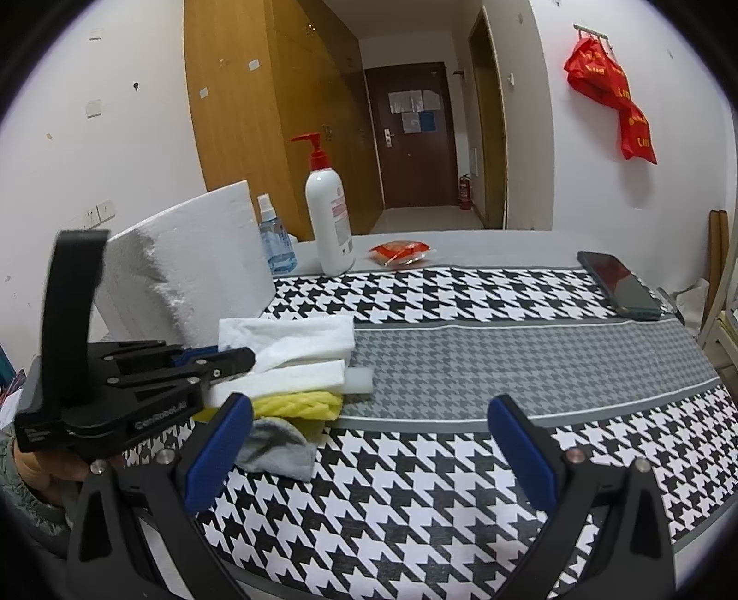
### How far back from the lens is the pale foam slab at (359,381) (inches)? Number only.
8.2

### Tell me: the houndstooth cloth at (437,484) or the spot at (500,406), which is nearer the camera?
spot at (500,406)

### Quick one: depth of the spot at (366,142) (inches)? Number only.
111.6

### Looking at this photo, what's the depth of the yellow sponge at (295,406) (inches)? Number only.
6.3

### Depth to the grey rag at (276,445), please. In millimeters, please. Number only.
160

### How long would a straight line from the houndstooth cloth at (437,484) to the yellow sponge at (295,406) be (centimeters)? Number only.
9.7

